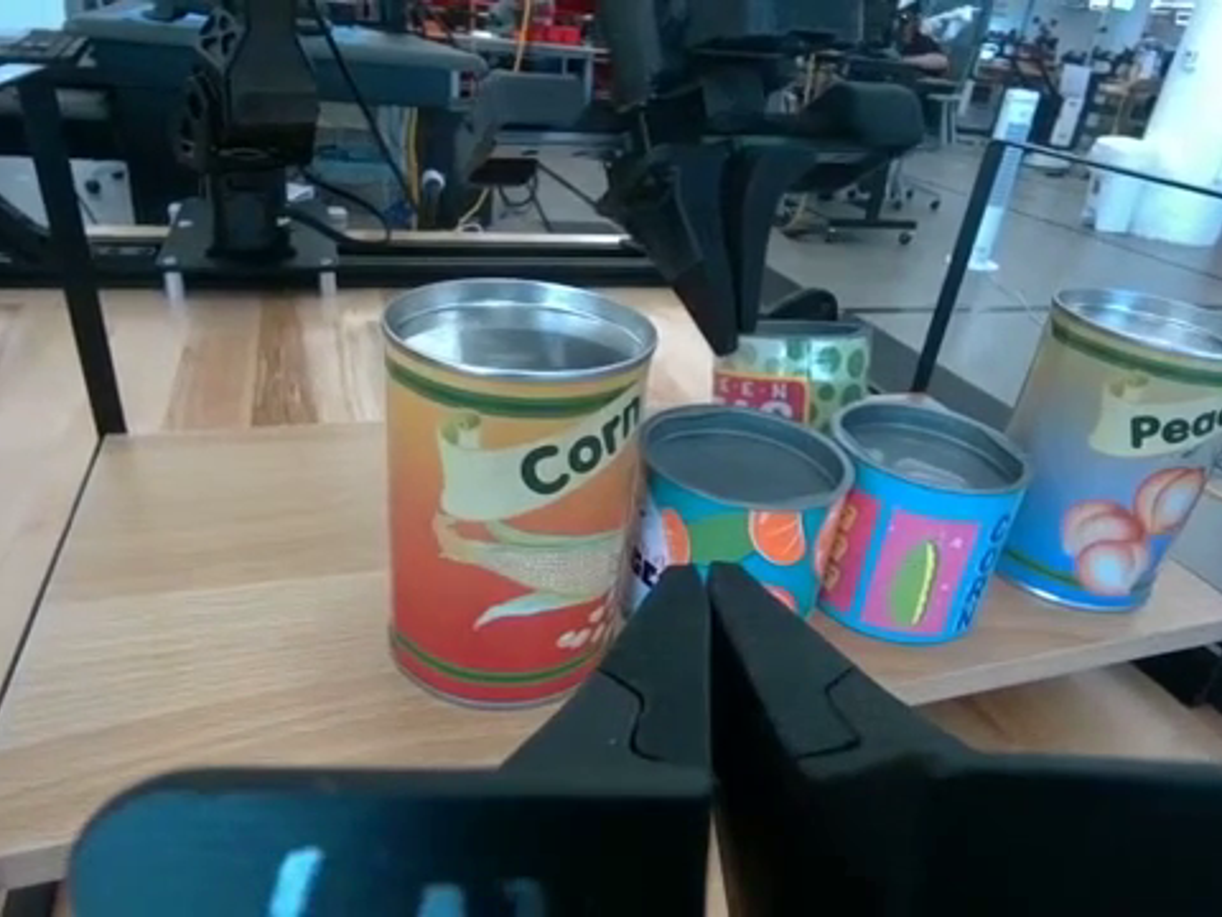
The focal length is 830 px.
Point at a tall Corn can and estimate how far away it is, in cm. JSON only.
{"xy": [512, 485], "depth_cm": 19.4}
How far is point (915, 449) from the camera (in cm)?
27.9
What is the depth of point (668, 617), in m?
0.086
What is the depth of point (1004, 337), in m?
3.670
